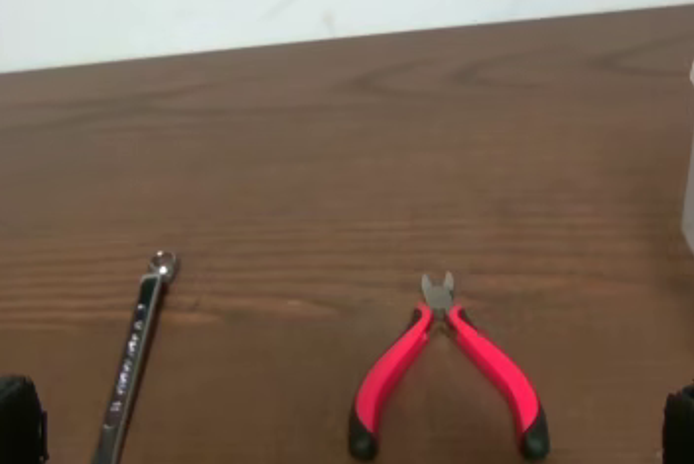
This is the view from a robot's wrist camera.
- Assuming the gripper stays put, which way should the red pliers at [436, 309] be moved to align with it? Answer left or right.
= left
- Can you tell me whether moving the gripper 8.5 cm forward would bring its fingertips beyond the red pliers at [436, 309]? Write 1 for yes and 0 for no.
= 0
